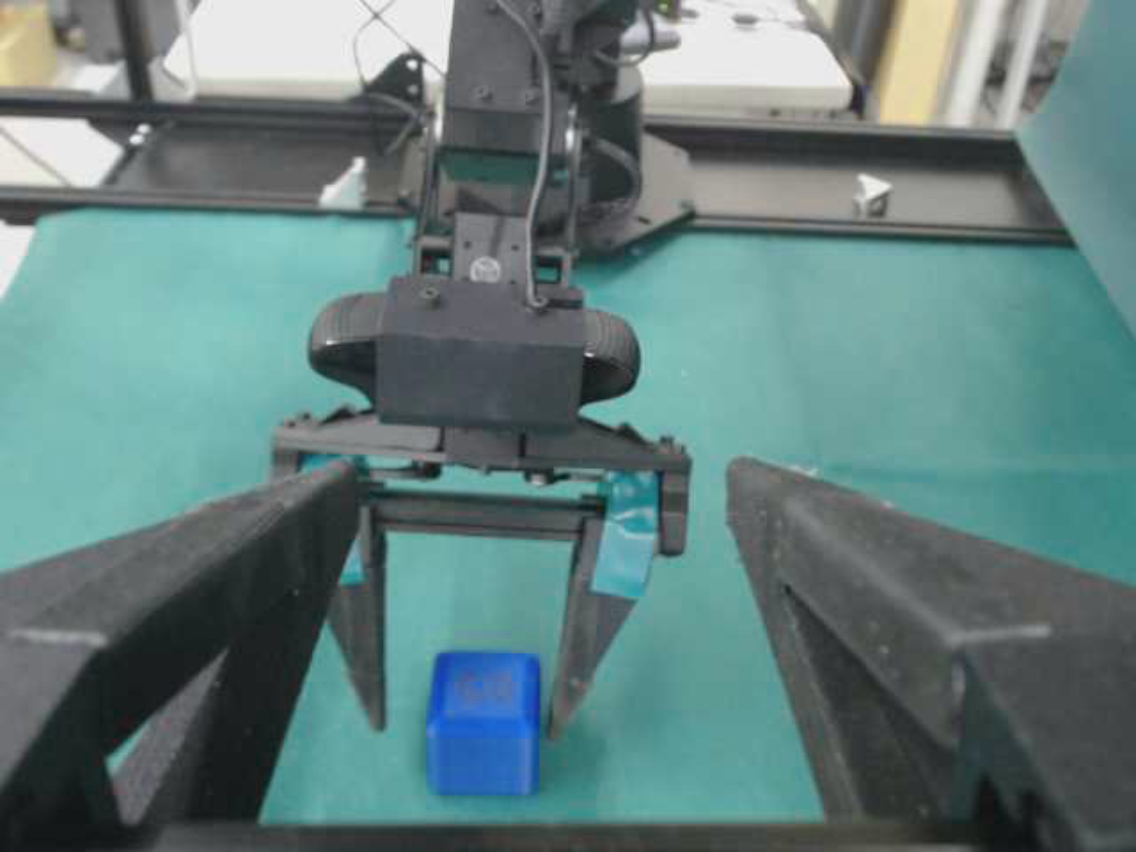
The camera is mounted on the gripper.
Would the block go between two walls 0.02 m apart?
No.

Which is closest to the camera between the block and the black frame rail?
The block.

